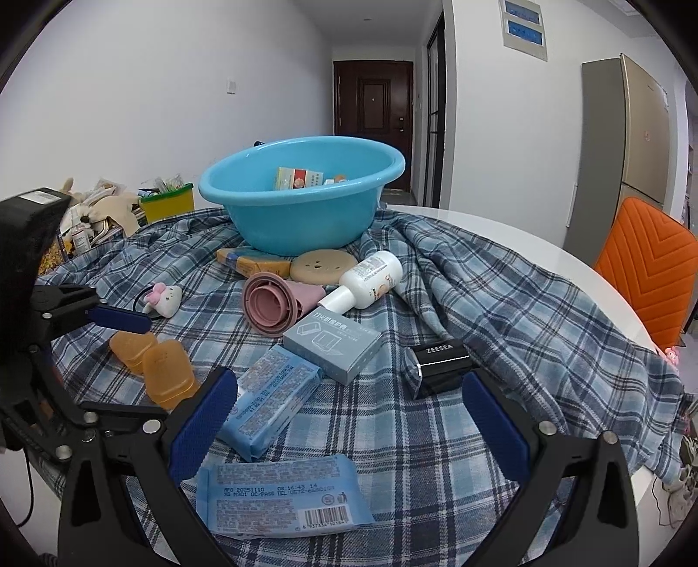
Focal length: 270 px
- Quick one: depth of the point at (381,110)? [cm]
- The point at (381,110) appears at a camera distance of 335.1 centimeters.
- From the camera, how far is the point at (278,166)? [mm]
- The point at (278,166) has a depth from the camera of 464 millimeters.
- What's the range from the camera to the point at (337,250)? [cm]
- Along the camera's viewing axis, the point at (337,250) is 34.1 centimeters out.
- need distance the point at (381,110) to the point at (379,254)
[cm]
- A string stretched from the point at (381,110) to the point at (379,254) would measure 414.5 centimeters.
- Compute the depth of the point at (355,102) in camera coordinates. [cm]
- The range from the camera to the point at (355,102) is 333.7 centimeters.
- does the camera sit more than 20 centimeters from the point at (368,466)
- no
